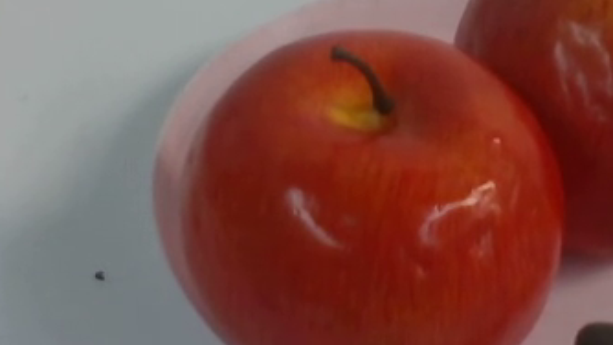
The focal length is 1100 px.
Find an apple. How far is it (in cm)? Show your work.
Location: (373, 189)
Edges: (221, 100), (520, 339)
Size in pixels = √((520 − 221)² + (339 − 100)²) = 383 px
Physical size ≈ 7.6 cm
Distance = focal length × physical size ÷ size in pixels = 1100 × 7.6 ÷ 383 = 21.8 cm
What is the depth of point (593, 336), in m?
0.109
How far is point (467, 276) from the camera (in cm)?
20.3
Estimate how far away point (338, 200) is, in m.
0.203
